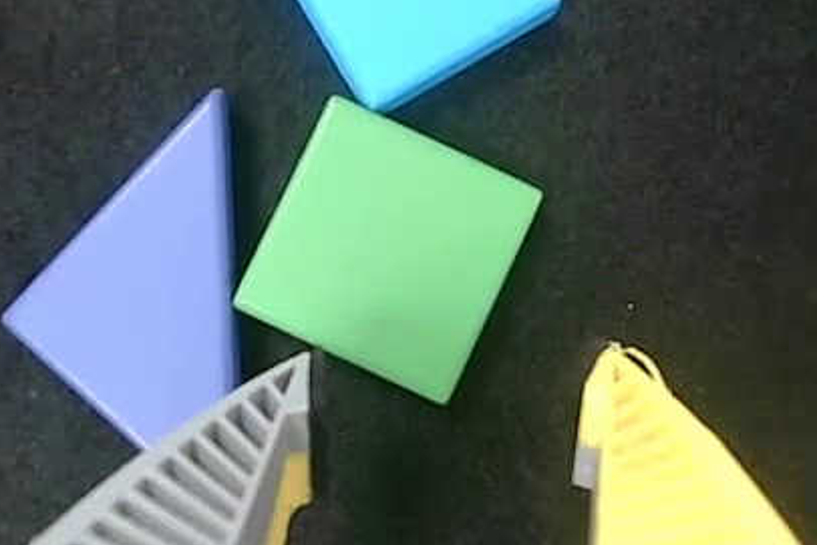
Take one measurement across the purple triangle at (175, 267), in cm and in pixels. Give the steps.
True span ≈ 2.6 cm
Edge pixels: (105, 201), (234, 323)
Apparent span = √((234 - 105)² + (323 - 201)²) = 178 px
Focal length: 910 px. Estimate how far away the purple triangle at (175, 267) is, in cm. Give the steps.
Depth = focal length × true span / apparent span = 910 × 2.6 / 178 = 13.3 cm
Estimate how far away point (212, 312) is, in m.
0.132
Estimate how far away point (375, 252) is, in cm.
13.2
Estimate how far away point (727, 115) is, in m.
0.143
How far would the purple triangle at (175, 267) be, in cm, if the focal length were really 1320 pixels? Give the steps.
Depth = focal length × true span / apparent span = 1320 × 2.6 / 178 = 19.3 cm
